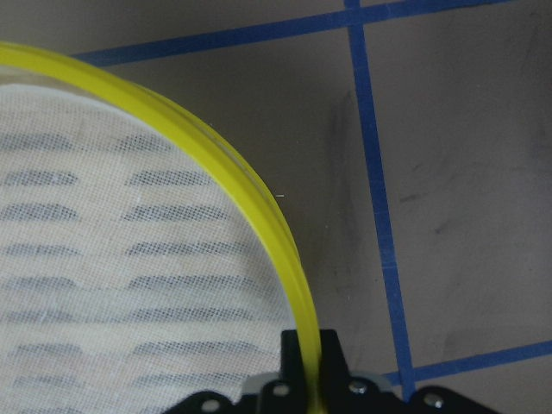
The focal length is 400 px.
**What's the straight distance from the surface at (216, 398) over to the surface at (329, 313) (centimetres)?**
Around 16.6 cm.

**Find out if the surface at (410, 263) is farther than 40 cm from the camera**
No.

**Between the surface at (329, 313) and the surface at (244, 368), which is further from where the shot was taken?**
The surface at (329, 313).

